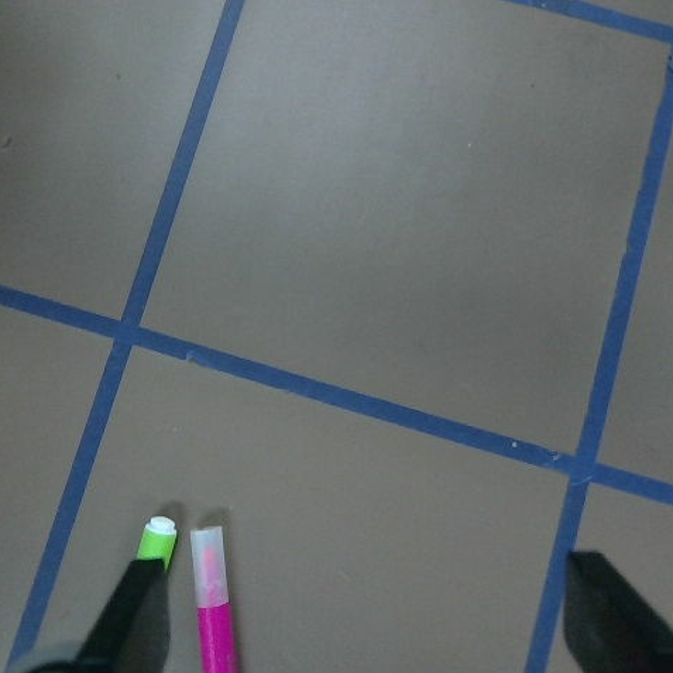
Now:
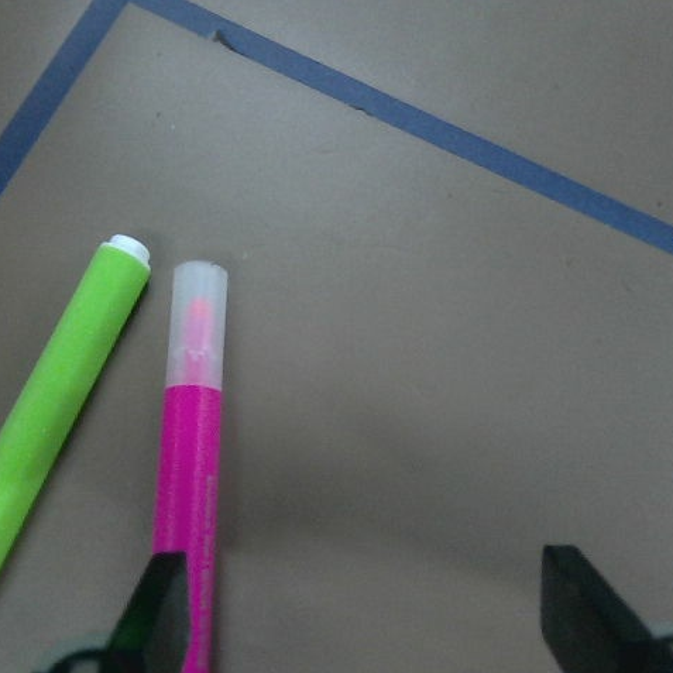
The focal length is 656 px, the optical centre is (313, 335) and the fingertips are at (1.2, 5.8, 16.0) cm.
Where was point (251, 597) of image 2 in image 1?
out of view
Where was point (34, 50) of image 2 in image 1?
[83, 393]
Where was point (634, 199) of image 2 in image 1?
[479, 421]
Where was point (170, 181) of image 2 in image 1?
[178, 465]
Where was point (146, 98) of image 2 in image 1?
[155, 411]
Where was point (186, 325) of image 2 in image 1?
[203, 570]
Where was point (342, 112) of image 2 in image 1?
[278, 394]
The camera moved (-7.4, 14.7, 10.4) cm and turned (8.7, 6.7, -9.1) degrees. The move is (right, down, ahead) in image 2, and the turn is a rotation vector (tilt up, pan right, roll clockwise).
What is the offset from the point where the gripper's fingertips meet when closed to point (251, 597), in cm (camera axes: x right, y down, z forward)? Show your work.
Match in image 1: out of view, so can't triangulate
Depth ≈ 17.5 cm
Right of the camera = (x - centre x) * depth / focal length = (251 - 313) * 17.5 / 656 = -1.7 cm
Down from the camera = (y - centre y) * depth / focal length = (597 - 335) * 17.5 / 656 = 7.0 cm
From the fingertips = (right, down, depth) - fingertips = (-1.7, 7.0, 17.5) - (1.2, 5.8, 16.0) = (-2.9, 1.2, 1.5) cm
Between the fingers? maybe
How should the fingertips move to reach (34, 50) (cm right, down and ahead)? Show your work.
Match in image 1: (83, 393)
Lens distortion: small
Without the rotation = (83, 393) rotated by (-8.7, -6.7, 9.1) degrees = (-28, 454)
Shift in y = 454 - 50 = 404 px
Pixels from centre = 454 - 335 = 119 px
Depth = (focal length * move down - pixels from centre * move ahead) / shift = (656 * 14.7 - 119 * 10.4) / 404 = (9643.2 - 1237.6) / 404 = 8405.6 / 404 = 20.8 cm
Right of the camera = (x - centre x) * depth / focal length = (34 - 313) * 20.8 / 656 = -8.8 cm
Down from the camera = (y - centre y) * depth / focal length = (50 - 335) * 20.8 / 656 = -9.0 cm
From the fingertips = (right, down, depth) - fingertips = (-8.8, -9.0, 20.8) - (1.2, 5.8, 16.0) = (-10.0, -14.8, 4.8) cm
Between the fingers? no
